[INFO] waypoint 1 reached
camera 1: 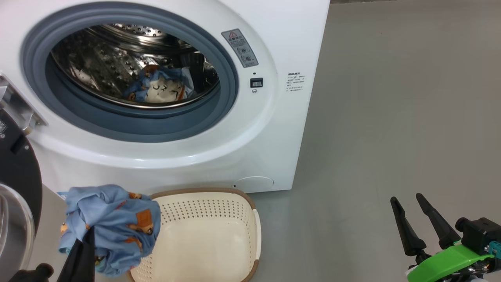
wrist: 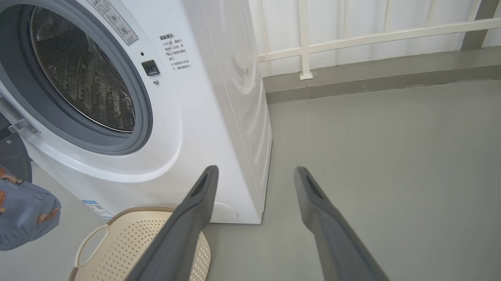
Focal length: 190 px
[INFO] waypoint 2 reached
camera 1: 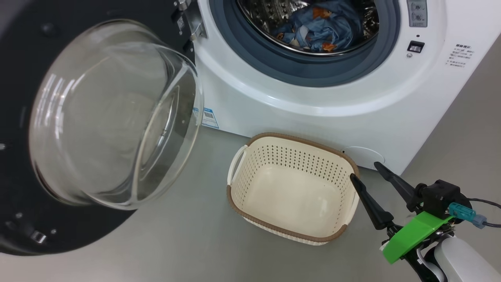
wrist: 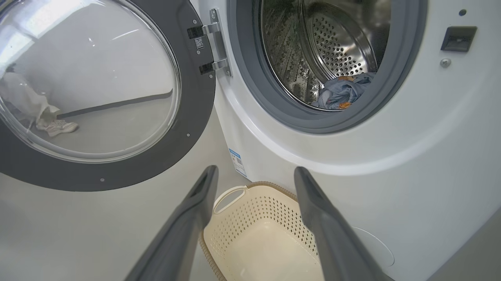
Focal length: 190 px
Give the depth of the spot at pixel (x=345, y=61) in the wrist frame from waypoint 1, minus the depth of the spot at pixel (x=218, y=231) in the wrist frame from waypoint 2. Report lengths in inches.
22.7 inches

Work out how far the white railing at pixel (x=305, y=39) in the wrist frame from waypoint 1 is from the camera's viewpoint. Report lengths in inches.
About 35.4 inches

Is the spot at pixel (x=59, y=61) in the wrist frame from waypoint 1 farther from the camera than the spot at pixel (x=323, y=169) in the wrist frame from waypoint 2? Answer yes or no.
Yes

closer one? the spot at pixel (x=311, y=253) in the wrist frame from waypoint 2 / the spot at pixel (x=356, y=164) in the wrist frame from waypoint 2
The spot at pixel (x=356, y=164) in the wrist frame from waypoint 2

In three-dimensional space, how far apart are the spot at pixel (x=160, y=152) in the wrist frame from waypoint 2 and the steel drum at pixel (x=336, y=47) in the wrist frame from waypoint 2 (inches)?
About 21.5 inches

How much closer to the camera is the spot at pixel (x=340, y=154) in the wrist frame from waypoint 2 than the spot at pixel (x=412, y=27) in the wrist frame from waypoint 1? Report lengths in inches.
20.7 inches

